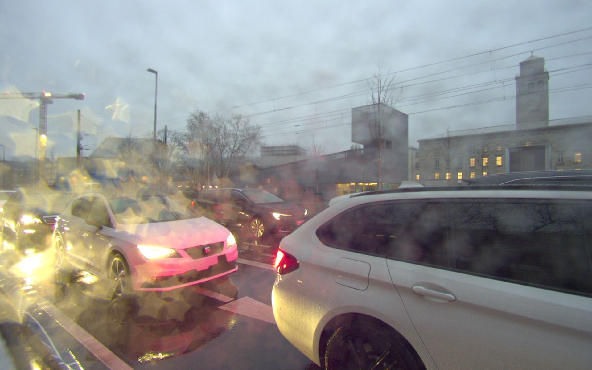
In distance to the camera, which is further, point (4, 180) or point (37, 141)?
point (4, 180)

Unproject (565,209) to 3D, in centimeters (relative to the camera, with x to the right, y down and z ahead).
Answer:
(138, 13, 156)

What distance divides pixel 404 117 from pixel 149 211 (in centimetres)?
4833

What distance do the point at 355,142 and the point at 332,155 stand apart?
4312mm

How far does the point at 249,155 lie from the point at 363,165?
132 feet

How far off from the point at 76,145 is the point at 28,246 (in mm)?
29961

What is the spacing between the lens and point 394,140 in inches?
1792

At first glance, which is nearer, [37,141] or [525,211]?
[525,211]

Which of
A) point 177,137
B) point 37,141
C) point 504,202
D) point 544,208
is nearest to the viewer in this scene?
point 544,208

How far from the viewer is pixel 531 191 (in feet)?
5.29

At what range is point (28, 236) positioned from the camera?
870 cm

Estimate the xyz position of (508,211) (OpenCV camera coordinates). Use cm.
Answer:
(118, 15, 168)

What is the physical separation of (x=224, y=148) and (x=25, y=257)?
6407 centimetres

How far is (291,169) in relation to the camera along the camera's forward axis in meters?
53.4

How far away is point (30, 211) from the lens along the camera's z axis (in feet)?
29.4

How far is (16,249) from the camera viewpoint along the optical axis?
8.85 metres

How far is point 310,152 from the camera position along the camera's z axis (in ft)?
85.6

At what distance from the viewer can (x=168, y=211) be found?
633 cm

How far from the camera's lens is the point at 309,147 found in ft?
85.8

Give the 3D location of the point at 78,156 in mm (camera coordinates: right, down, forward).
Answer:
(-20454, -2545, 29607)

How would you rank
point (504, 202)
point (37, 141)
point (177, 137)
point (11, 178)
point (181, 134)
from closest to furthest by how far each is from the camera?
point (504, 202) → point (37, 141) → point (11, 178) → point (181, 134) → point (177, 137)

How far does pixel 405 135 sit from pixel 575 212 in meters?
50.4

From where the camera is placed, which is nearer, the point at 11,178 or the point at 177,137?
the point at 11,178
